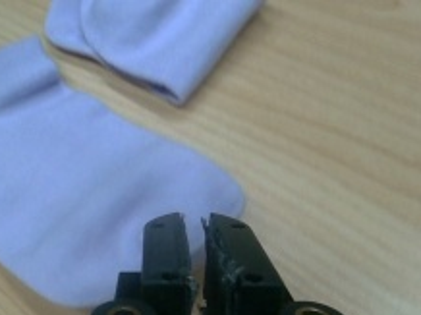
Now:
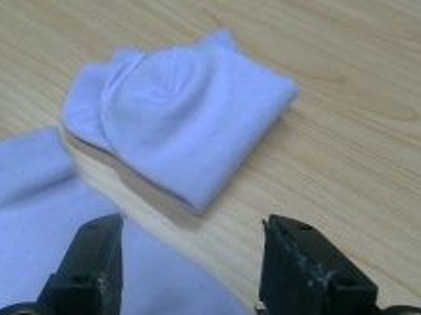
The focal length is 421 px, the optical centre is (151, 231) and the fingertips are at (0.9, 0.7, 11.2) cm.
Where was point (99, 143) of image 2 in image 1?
[81, 50]
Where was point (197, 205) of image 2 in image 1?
[180, 93]
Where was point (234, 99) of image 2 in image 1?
out of view
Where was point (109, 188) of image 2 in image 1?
[93, 90]
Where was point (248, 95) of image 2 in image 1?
out of view
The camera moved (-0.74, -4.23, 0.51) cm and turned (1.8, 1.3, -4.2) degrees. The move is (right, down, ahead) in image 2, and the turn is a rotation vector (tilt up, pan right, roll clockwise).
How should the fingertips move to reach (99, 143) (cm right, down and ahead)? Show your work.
Same point in image 1: (81, 50)
Lens distortion: small
Without the rotation = (81, 50) rotated by (-1.8, -1.3, 4.2) degrees = (85, 60)
Parallax in y = 60 − 143 = -83 px
Pixels from centre = 60 − 231 = -171 px
Depth = (focal length × move down − pixels from centre × move ahead) ÷ parallax = (421 × (-4.23) − (-171) × 0.51) ÷ (-83) = (-1780.83 − (-87.21)) ÷ (-83) = -1693.62 ÷ (-83) = 20.4 cm
Right of the camera = (x − centre x) × depth ÷ focal length = (99 − 151) × 20.4 ÷ 421 = -2.5 cm
Down from the camera = (y − centre y) × depth ÷ focal length = (143 − 231) × 20.4 ÷ 421 = -4.3 cm
From the fingertips = (right, down, depth) − fingertips = (-2.5, -4.3, 20.4) − (0.9, 0.7, 11.2) = (-3.4, -5.0, 9.2) cm
If I closed now, would that point be between the fingertips? no
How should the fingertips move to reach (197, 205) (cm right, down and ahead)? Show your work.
Same point in image 1: (180, 93)
Lens distortion: small
Without the rotation = (180, 93) rotated by (-1.8, -1.3, 4.2) degrees = (180, 110)
Parallax in y = 110 − 205 = -95 px
Pixels from centre = 110 − 231 = -121 px
Depth = (focal length × move down − pixels from centre × move ahead) ÷ parallax = (421 × (-4.23) − (-121) × 0.51) ÷ (-95) = (-1780.83 − (-61.71)) ÷ (-95) = -1719.12 ÷ (-95) = 18.1 cm
Right of the camera = (x − centre x) × depth ÷ focal length = (197 − 151) × 18.1 ÷ 421 = 2.0 cm
Down from the camera = (y − centre y) × depth ÷ focal length = (205 − 231) × 18.1 ÷ 421 = -1.1 cm
From the fingertips = (right, down, depth) − fingertips = (2.0, -1.1, 18.1) − (0.9, 0.7, 11.2) = (1.1, -1.8, 6.9) cm
If I closed now, would that point be between the fingertips? no
